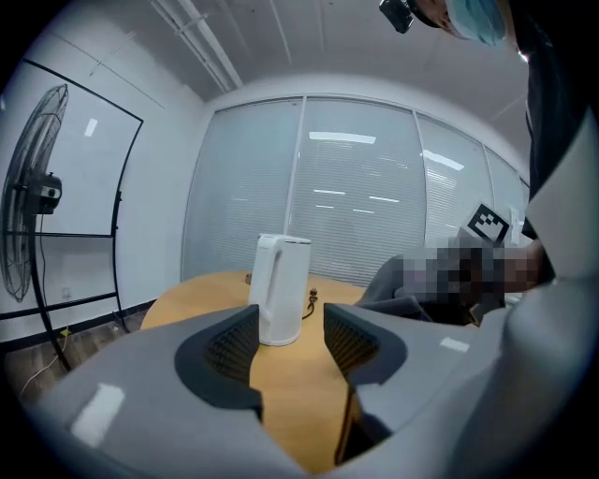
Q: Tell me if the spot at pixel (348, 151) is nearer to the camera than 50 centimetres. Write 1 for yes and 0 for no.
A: 0
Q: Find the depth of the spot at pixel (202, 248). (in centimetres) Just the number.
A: 119
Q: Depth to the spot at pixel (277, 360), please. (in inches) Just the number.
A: 10
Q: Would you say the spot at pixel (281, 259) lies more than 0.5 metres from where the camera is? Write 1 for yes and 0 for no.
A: 0
